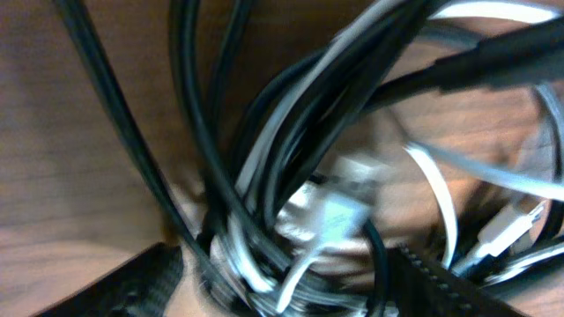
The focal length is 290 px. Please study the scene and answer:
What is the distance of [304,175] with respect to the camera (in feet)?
0.241

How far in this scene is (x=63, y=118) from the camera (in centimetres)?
7.4

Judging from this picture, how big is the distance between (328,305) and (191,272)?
53 mm

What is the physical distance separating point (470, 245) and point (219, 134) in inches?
4.12

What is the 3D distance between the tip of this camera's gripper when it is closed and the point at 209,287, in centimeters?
2.6

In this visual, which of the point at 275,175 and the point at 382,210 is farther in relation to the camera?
the point at 382,210

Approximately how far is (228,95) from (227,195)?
28 mm

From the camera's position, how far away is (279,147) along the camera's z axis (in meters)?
0.072

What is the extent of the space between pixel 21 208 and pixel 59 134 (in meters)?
0.028

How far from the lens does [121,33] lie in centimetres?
6.8

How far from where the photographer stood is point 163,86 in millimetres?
75

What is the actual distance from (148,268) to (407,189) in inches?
3.52

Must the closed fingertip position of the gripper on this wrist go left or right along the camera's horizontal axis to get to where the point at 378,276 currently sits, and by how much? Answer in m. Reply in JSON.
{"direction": "right", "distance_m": 0.035}

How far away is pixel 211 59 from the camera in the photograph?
74 mm

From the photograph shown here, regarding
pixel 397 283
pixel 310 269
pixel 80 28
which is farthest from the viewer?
pixel 310 269

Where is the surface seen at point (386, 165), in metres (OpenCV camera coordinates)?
(0.035, 0.002, 0.099)

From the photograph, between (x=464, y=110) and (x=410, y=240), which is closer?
(x=464, y=110)

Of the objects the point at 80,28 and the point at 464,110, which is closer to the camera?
the point at 80,28

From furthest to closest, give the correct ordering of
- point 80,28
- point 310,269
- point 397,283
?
point 310,269 → point 397,283 → point 80,28

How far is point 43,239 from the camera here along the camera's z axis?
89 millimetres

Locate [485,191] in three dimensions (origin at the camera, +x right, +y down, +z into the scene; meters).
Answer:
(0.079, 0.013, 0.112)

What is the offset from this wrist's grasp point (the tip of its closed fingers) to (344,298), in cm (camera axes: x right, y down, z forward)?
(2.4, 2.0, 1.4)

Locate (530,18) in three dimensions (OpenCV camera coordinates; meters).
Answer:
(0.071, -0.041, 0.082)

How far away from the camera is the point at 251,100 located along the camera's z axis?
0.079 metres

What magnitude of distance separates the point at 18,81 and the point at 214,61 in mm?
47

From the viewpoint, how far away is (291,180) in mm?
74

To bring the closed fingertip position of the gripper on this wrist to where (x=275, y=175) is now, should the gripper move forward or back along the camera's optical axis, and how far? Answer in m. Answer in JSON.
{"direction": "back", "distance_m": 0.022}
